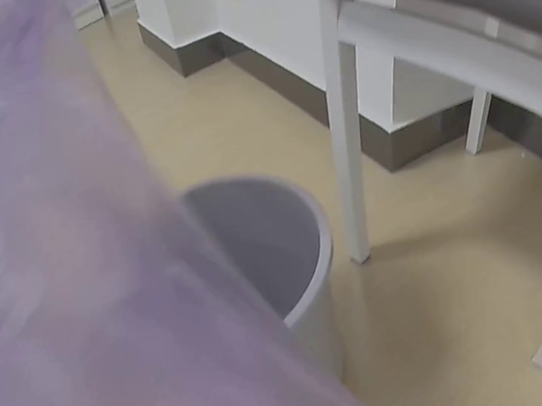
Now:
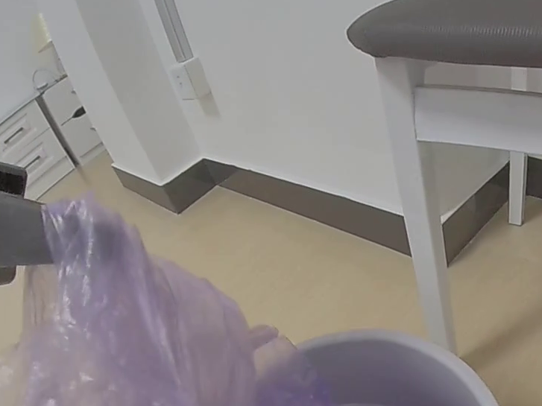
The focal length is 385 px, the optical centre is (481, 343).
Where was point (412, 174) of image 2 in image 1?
[334, 70]
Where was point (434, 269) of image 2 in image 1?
[346, 152]
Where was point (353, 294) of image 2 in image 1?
[306, 176]
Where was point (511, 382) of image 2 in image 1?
[407, 276]
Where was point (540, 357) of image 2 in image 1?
[441, 264]
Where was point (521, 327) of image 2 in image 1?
[436, 236]
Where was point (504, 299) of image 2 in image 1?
[431, 210]
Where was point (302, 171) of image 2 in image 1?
[295, 60]
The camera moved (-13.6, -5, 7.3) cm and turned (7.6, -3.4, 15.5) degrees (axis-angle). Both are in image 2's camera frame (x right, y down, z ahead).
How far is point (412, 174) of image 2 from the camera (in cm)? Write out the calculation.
Match in image 1: (334, 70)
Lens distortion: too large to triangulate
Estimated depth ≈ 29.2 cm
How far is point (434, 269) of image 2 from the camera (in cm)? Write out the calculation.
Match in image 1: (346, 152)
Lens distortion: too large to triangulate
Estimated depth ≈ 37.5 cm
